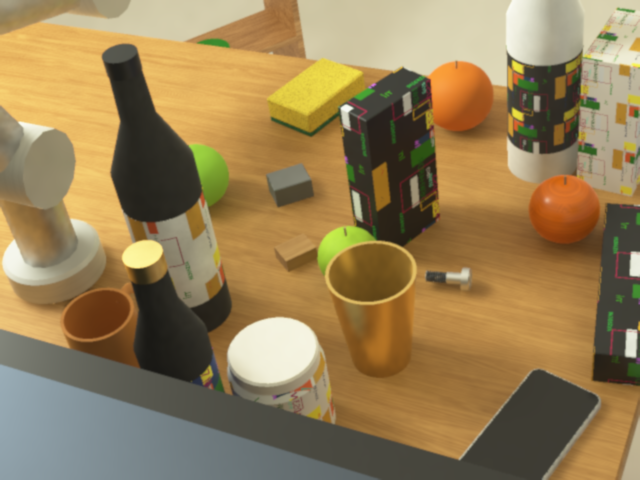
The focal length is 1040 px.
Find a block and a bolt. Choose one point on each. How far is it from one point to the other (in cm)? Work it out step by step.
Block: at (296, 252), depth ≈ 107.4 cm
Bolt: at (451, 278), depth ≈ 101.7 cm
Difference in the image plane ≈ 15.5 cm
Depth difference = 107.4 − 101.7 = 5.7 cm
Total distance = √(difference in the image plane² + depth difference²) = √(15.5² + 5.7²) = 16.5 cm
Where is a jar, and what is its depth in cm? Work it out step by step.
Position in the image: (281, 368)
Edges: (229, 347), (327, 375)
Span in pixels = √((327 − 229)² + (375 − 347)²) = 102 px
Physical span ≈ 8.5 cm
Depth = focal length × physical span ÷ span in pixels = 1040 × 8.5 ÷ 102 = 86.7 cm
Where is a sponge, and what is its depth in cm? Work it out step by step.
Position in the image: (315, 96)
Edges: (280, 124), (354, 69)
Span in pixels = √((354 − 280)² + (124 − 69)²) = 92 px
Physical span ≈ 11.4 cm
Depth = focal length × physical span ÷ span in pixels = 1040 × 11.4 ÷ 92 = 128.9 cm
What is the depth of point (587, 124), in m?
1.064
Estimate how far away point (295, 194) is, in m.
1.151
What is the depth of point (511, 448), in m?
0.868
